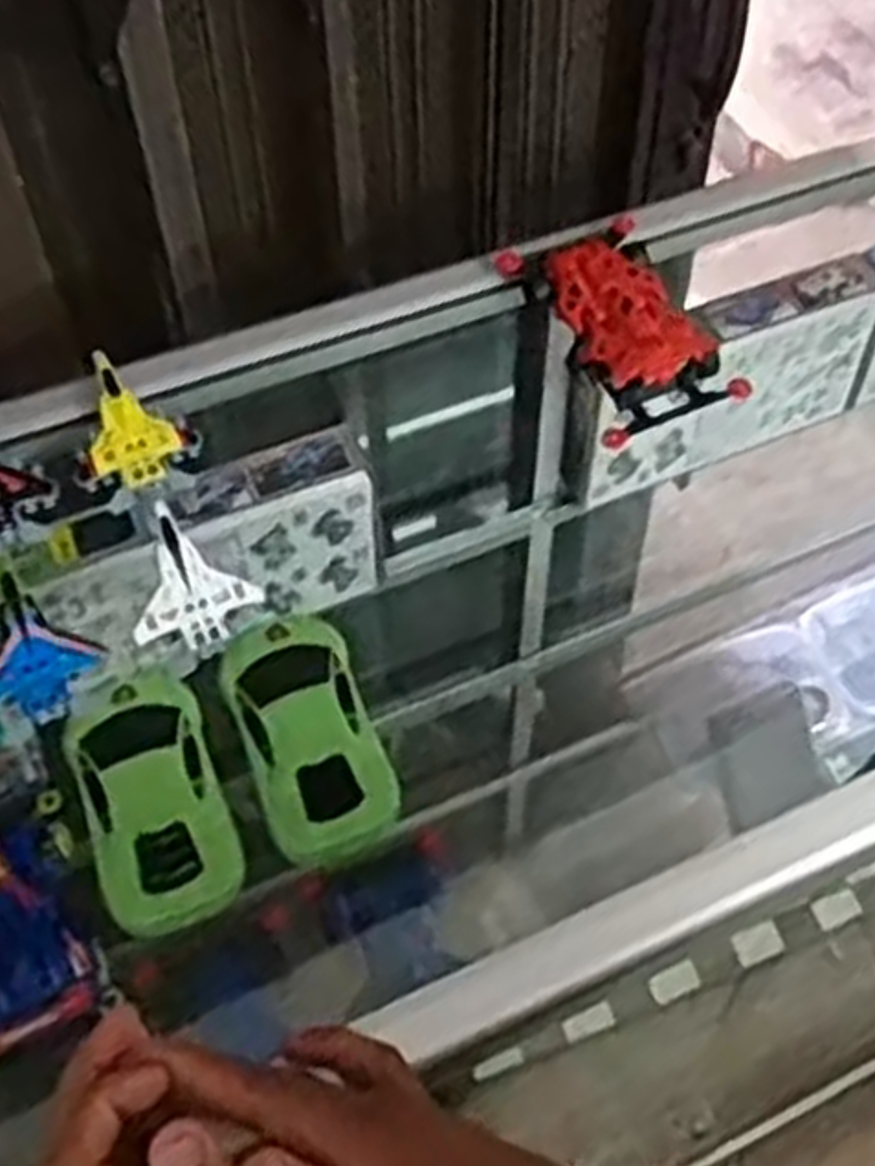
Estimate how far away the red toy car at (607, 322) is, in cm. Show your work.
Opposite edges: (493, 259), (752, 394)
Physical size ≈ 16.3 cm
Apparent size = √((752 − 493)² + (394 − 259)²) = 292 px
Focal length ≈ 1340 px
Depth = focal length × physical size ÷ apparent size = 1340 × 16.3 ÷ 292 = 74.8 cm
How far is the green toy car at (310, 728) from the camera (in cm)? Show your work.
Opposite edges: (272, 620), (352, 860)
Physical size ≈ 15.7 cm
Apparent size = √((352 − 272)² + (860 − 620)²) = 253 px
Depth = focal length × physical size ÷ apparent size = 1340 × 15.7 ÷ 253 = 83.2 cm
